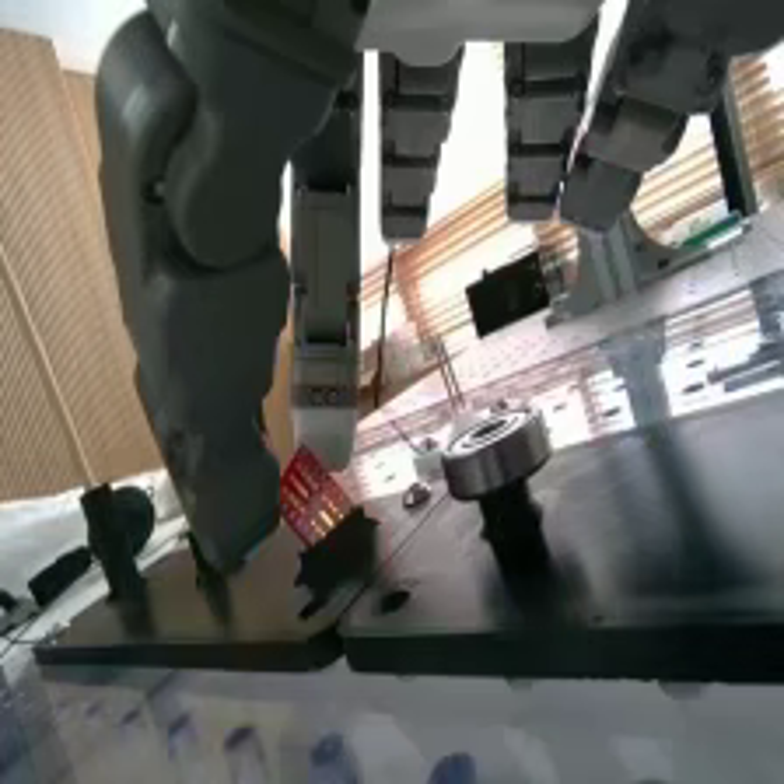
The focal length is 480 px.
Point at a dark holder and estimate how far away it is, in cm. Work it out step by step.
Position in the image: (348, 551)
Edge pixels: (307, 586), (376, 527)
Apparent size = √((376 − 307)² + (586 − 527)²) = 91 px
Real size ≈ 2.6 cm
Distance from the camera = focal length × real size ÷ apparent size = 480 × 2.6 ÷ 91 = 13.7 cm
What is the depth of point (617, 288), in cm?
45.2
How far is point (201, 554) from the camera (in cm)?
18.1
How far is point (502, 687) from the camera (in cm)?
7.5
